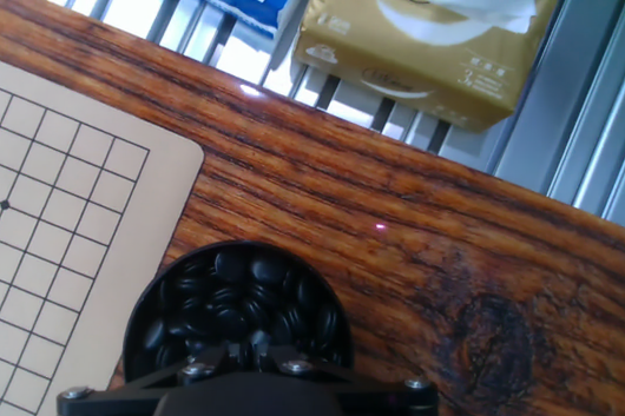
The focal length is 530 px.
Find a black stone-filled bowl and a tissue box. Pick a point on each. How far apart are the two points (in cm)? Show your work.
Black stone-filled bowl: at (238, 294), depth ≈ 30.4 cm
Tissue box: at (440, 59), depth ≈ 30.0 cm
Difference in the image plane ≈ 17.4 cm
Depth difference = 30.4 - 30.0 = 0.4 cm
Straight-line distance = √(difference in the image plane² + depth difference²) = √(17.4² + 0.4²) = 17.4 cm
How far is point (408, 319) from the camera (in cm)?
34.6
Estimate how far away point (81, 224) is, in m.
0.34
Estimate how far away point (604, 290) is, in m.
0.35
